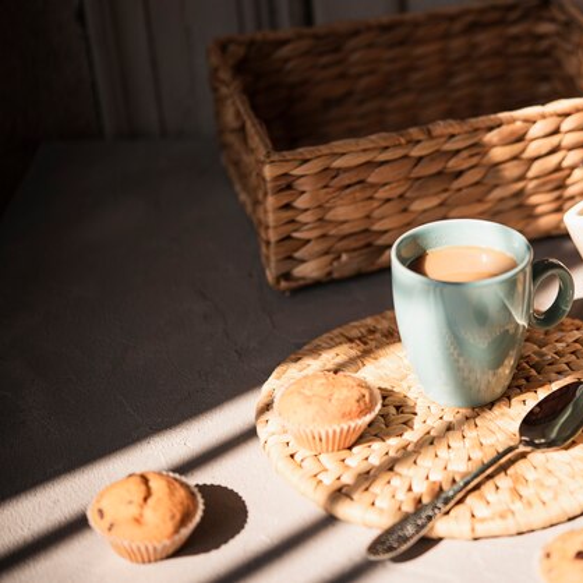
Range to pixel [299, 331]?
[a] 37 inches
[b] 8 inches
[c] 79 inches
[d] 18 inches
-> a
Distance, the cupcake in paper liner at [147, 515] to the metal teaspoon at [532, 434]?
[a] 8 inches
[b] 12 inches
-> a
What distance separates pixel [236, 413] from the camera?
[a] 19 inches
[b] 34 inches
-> b
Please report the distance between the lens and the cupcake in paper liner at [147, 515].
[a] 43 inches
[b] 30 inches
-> b
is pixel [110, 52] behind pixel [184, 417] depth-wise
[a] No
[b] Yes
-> b
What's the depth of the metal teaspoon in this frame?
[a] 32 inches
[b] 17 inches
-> a
